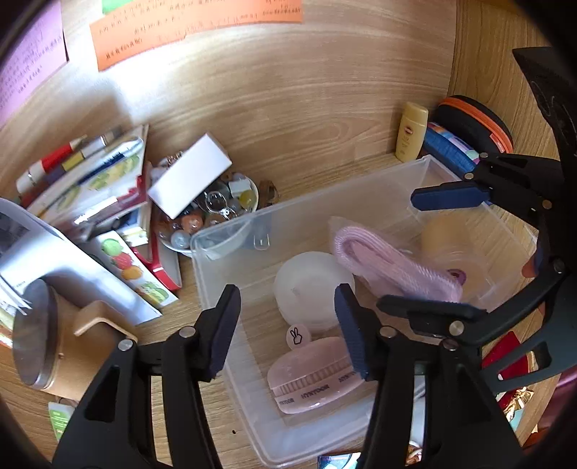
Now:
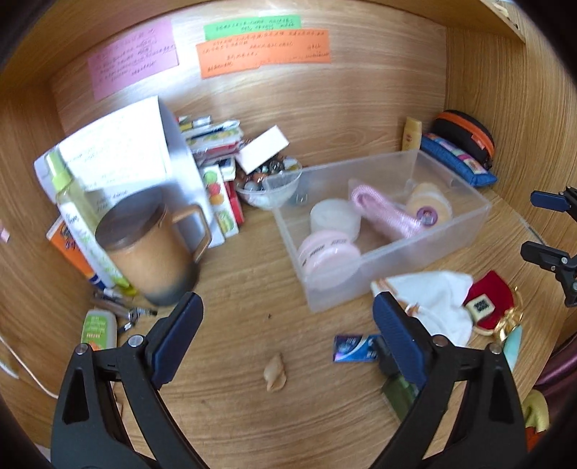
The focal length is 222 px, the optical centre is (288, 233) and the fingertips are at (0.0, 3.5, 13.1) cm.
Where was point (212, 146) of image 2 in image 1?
[95, 207]
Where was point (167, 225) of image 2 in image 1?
[71, 343]
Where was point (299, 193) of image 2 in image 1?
[257, 234]
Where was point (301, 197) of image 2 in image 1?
[260, 240]
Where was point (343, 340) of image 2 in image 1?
[328, 460]
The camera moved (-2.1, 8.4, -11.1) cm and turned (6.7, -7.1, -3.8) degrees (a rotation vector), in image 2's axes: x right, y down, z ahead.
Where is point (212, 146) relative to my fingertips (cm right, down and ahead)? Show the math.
Same point in image 1: (95, 207)
Lens distortion: large, but it has little effect on this depth
Without the rotation = (95, 207) rotated by (-6.7, 7.1, 3.8) degrees = (141, 224)
Disparity in y = 224 − 146 = 78 px
Pixels from centre = 224 − 233 = -9 px
Depth = (focal length × move down − pixels from centre × move ahead) / disparity = (222 × 8.4 − (-9) × (-11.1)) / 78 = (1864.8 − 99.9) / 78 = 1764.9 / 78 = 22.6 cm
Right of the camera ≈ -8.5 cm
Down from the camera ≈ -9.8 cm
From the fingertips = (right, down, depth) − fingertips = (-8.5, -9.8, 22.6) − (0.0, 3.5, 13.1) = (-8.5, -13.3, 9.5) cm
Between the fingers? no
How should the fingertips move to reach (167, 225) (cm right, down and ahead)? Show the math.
Same point in image 1: (71, 343)
Lens distortion: too large to triangulate
Depth ≈ 19.5 cm
Right of the camera ≈ -11.9 cm
Down from the camera ≈ -0.8 cm
From the fingertips = (right, down, depth) − fingertips = (-11.9, -0.8, 19.5) − (0.0, 3.5, 13.1) = (-11.9, -4.3, 6.4) cm
Between the fingers? no
